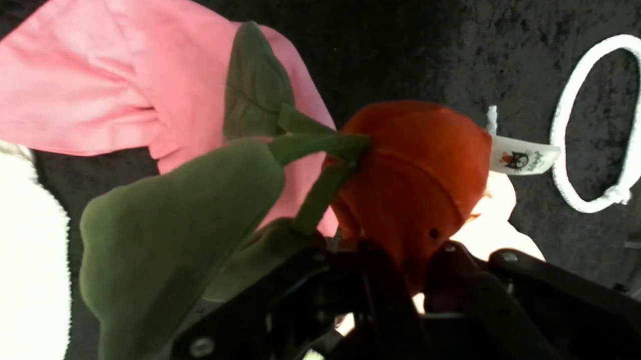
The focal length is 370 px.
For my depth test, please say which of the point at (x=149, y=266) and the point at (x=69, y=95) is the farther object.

point at (x=69, y=95)

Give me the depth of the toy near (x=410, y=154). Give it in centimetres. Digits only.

13.6

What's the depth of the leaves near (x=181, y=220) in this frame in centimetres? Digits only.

12.5

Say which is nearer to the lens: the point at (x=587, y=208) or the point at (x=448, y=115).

point at (x=448, y=115)

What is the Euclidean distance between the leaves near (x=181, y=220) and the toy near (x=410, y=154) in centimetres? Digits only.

8.5

